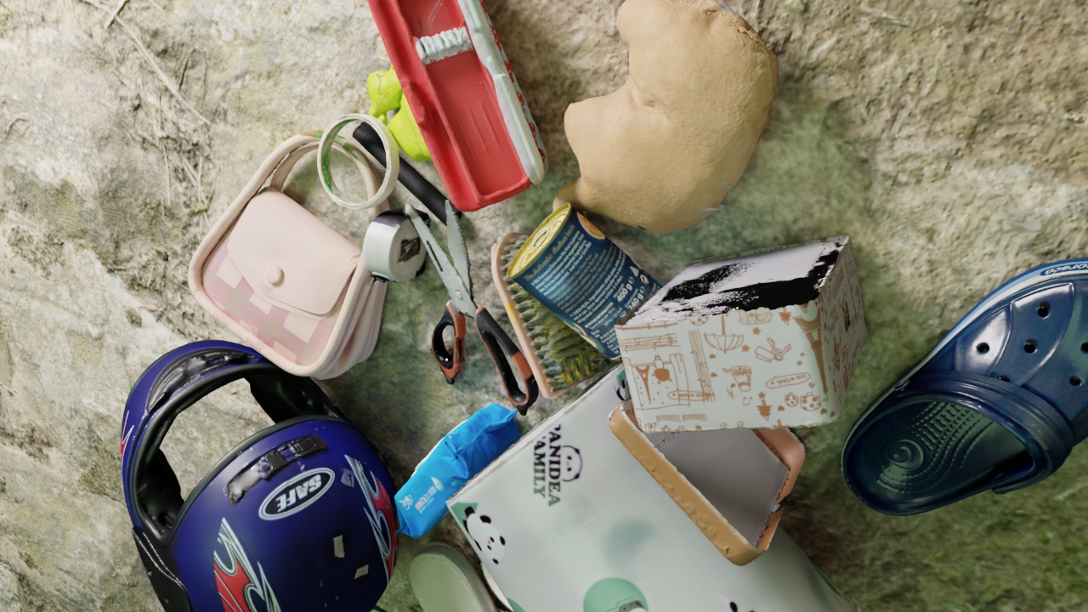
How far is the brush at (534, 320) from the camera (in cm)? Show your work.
Edge pixels: (493, 244), (582, 381)
Physical size across the line of sight ≈ 14.3 cm
Size in pixels = √((582 − 493)² + (381 − 244)²) = 163 px
Focal length ≈ 780 px
Distance = focal length × physical size ÷ size in pixels = 780 × 14.3 ÷ 163 = 68.4 cm
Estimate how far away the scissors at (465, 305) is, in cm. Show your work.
Edge pixels: (421, 214), (515, 408)
Physical size across the line of sight ≈ 19.7 cm
Size in pixels = √((515 − 421)² + (408 − 214)²) = 216 px
Distance = focal length × physical size ÷ size in pixels = 780 × 19.7 ÷ 216 = 71.1 cm
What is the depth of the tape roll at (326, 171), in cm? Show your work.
Edge pixels: (358, 113), (358, 210)
Physical size across the line of sight ≈ 8.8 cm
Size in pixels = 210 − 113 = 97 px
Distance = focal length × physical size ÷ size in pixels = 780 × 8.8 ÷ 97 = 70.8 cm
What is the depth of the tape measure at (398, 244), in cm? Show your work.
Edge pixels: (395, 208), (395, 282)
Physical size across the line of sight ≈ 6.9 cm
Size in pixels = 282 − 208 = 74 px
Distance = focal length × physical size ÷ size in pixels = 780 × 6.9 ÷ 74 = 72.7 cm
